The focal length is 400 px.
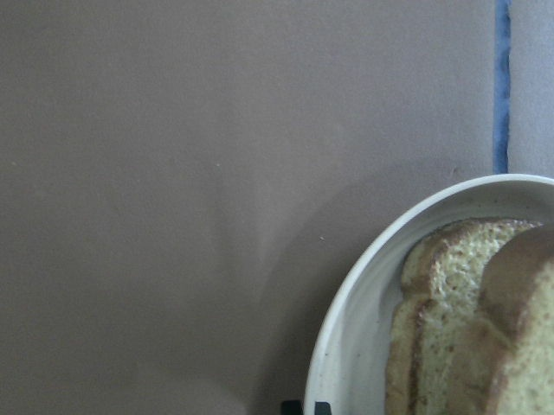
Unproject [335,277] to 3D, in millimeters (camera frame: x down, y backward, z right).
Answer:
(29, -173, 25)

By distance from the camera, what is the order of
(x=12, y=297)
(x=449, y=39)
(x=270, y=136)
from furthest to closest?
1. (x=449, y=39)
2. (x=270, y=136)
3. (x=12, y=297)

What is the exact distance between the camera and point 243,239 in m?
0.162

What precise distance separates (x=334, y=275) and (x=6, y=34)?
15.3 cm

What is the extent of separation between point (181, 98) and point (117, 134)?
28 mm

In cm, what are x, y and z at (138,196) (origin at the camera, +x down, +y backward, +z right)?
(-0.5, -15.1, -5.2)

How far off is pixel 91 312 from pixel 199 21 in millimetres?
118

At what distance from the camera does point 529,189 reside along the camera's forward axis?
0.569ft

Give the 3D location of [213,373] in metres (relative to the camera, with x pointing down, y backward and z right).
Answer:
(0.064, -0.158, -0.025)

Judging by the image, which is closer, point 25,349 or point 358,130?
point 25,349

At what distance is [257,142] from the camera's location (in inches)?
6.48

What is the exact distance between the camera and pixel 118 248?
5.85 inches

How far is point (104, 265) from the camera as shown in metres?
0.147

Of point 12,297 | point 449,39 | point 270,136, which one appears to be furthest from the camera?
point 449,39

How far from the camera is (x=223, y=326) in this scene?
0.159 metres

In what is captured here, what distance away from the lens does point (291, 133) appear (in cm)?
16.9

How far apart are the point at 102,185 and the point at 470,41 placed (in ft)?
0.595

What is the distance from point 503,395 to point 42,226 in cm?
16.1

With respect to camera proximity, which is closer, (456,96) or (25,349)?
(25,349)

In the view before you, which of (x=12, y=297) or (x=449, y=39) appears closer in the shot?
(x=12, y=297)

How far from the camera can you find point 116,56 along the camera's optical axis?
0.149 metres

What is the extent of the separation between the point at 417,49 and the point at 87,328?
183 millimetres

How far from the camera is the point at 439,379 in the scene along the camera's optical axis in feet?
0.479
